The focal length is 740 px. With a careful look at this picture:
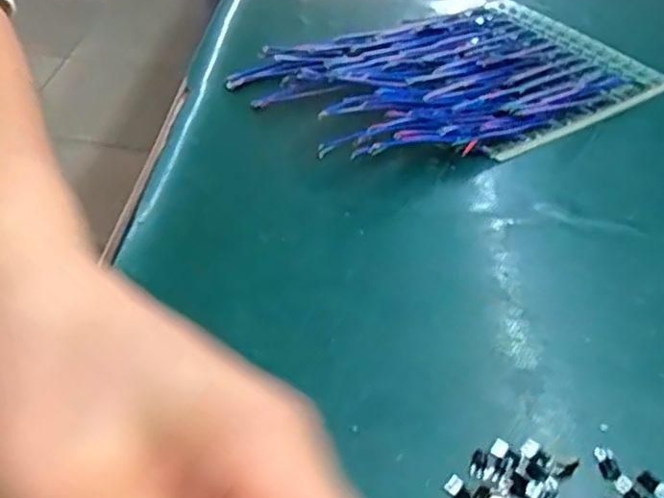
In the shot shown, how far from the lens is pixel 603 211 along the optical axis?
423mm

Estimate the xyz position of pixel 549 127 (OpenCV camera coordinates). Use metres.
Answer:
(0.139, -0.078, 0.482)

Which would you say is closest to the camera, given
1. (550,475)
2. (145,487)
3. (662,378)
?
(145,487)

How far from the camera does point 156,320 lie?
176 mm

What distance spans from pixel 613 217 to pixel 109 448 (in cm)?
34.2

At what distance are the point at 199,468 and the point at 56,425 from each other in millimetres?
30

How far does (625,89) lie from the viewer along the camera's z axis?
0.53 meters

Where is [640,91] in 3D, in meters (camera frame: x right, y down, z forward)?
(0.218, -0.112, 0.536)

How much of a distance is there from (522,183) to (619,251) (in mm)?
72

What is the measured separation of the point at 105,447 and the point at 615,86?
0.49 meters

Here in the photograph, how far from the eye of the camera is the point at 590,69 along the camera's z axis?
1.831ft

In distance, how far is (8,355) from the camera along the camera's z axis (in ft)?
0.52

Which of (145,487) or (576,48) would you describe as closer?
(145,487)

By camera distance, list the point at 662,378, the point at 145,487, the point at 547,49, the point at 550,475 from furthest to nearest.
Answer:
the point at 547,49, the point at 662,378, the point at 550,475, the point at 145,487

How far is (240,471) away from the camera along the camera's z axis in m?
0.15

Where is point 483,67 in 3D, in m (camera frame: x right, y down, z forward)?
(0.109, -0.131, 0.542)

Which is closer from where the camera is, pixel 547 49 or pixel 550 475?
pixel 550 475

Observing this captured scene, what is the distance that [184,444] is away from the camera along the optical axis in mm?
153

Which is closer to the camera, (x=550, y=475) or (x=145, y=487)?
(x=145, y=487)

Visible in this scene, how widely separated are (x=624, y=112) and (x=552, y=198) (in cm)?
14.0

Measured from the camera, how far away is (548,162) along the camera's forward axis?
465 millimetres

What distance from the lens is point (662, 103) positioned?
0.53 m

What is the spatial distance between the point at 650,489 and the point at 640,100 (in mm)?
332
